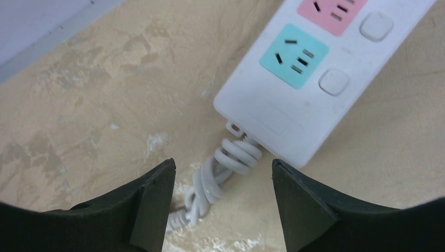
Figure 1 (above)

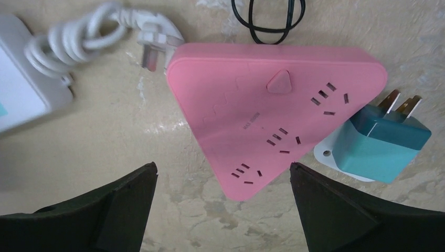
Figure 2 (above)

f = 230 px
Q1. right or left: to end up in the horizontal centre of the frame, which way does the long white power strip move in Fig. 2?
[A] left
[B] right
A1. B

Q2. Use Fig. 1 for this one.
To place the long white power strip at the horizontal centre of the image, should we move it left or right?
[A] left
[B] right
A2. A

